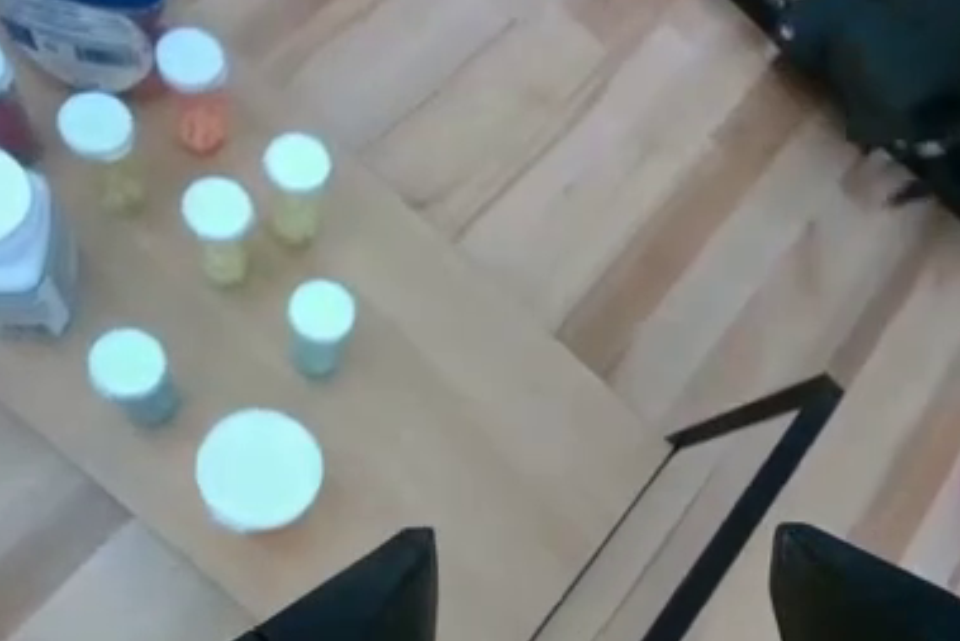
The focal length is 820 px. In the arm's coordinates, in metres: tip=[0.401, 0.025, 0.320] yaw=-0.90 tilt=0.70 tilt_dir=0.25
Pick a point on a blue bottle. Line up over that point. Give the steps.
Blue bottle: at (74, 3)
Where the gripper would land: (338, 629)
Offset right in the picture ≈ -0.131 m
Offset up in the picture ≈ 0.233 m
Picture right, in the arm's axes = (cos(yaw), sin(yaw)) = (cos(-0.90), sin(-0.90)) = (0.622, -0.783)
Picture up, in the arm's axes = (-sin(yaw), cos(yaw)) = (0.783, 0.622)
Move = offset right * picture right + offset up * picture up = -0.131 * (0.622, -0.783) + 0.233 * (0.783, 0.622) = (0.101, 0.247) m
Goal = tip + move = (0.401, 0.025) + (0.101, 0.247) = (0.502, 0.272) m
Length of the move = sqrt(0.101^2 + 0.247^2) = 0.267 m
Lined up before moving (within 0.02 m)? 0.267 >= 0.02, so no
